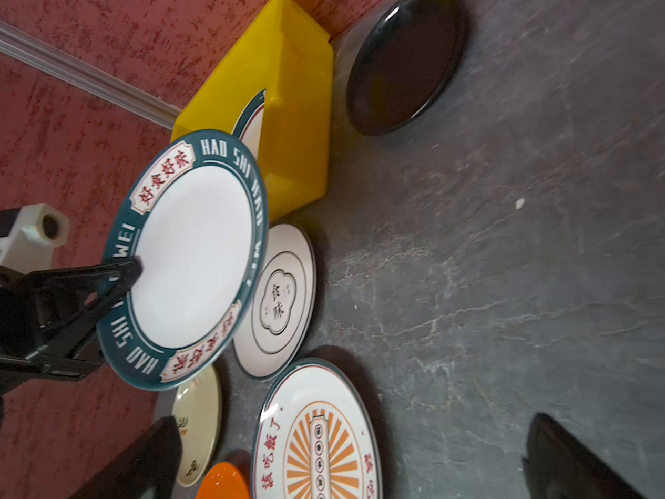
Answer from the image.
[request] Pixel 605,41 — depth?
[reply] It's about 22.6 centimeters away.
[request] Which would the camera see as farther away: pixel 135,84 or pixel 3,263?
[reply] Probably pixel 135,84.
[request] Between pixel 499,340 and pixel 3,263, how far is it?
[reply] roughly 38.4 centimeters
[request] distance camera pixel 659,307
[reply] 17.9 centimeters from the camera.
